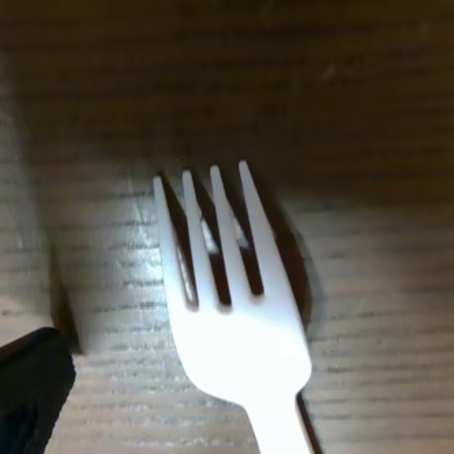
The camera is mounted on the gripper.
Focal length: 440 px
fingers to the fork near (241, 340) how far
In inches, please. ~0.4 in
